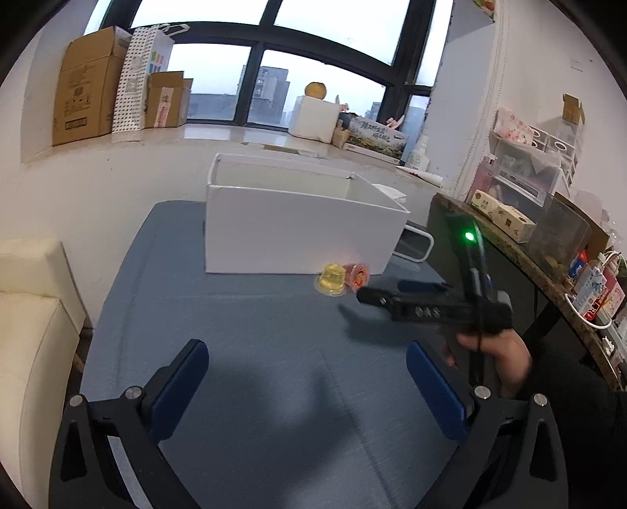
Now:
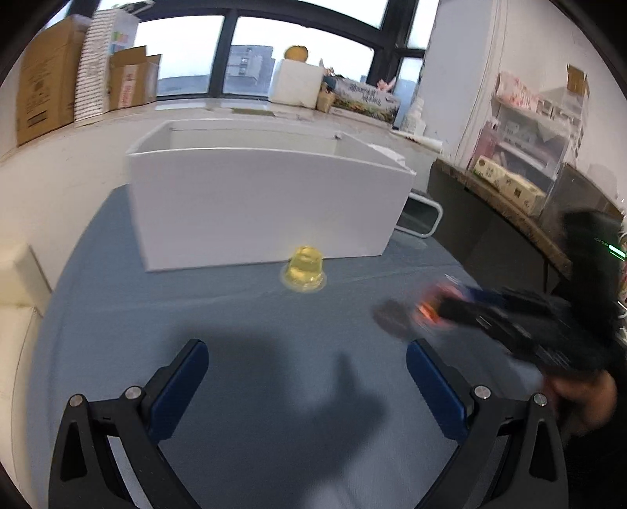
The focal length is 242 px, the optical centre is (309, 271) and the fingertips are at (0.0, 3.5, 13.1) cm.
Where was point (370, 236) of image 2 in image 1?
[373, 258]
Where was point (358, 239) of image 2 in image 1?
[365, 259]
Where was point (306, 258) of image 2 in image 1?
[333, 272]
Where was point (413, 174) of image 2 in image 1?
[408, 212]
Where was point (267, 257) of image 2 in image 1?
[298, 270]
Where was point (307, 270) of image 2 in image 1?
[334, 281]
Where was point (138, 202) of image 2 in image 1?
[209, 220]
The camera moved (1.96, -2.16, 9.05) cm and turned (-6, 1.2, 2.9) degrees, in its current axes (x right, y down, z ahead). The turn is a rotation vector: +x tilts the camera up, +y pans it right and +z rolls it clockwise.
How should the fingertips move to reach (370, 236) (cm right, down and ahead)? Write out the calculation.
Match in image 1: (373, 258)
Lens distortion: small
Corrected for the turn = (373, 258) rotated by (6, -1.2, -2.9) degrees = (367, 229)
Parallax in y = 229 - 236 = -7 px, too small to triangulate
Depth by eye ≈ 27.7 cm
Right of the camera ≈ 7.3 cm
Down from the camera ≈ -4.1 cm
Offset = (right, down, depth) - fingertips = (7.3, -4.1, 27.7) - (0.0, 3.5, 13.1) = (7.3, -7.6, 14.6) cm
Between the fingers? no
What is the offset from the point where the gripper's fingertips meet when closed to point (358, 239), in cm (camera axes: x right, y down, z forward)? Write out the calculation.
Match in image 1: (365, 259)
Lens distortion: small
Corrected for the turn = (365, 259) rotated by (6, -1.2, -2.9) degrees = (359, 231)
Parallax in y = 231 - 239 = -8 px, too small to triangulate
Depth by eye ≈ 27.4 cm
Right of the camera ≈ 5.8 cm
Down from the camera ≈ -3.7 cm
Offset = (right, down, depth) - fingertips = (5.8, -3.7, 27.4) - (0.0, 3.5, 13.1) = (5.8, -7.2, 14.3) cm
Between the fingers? no
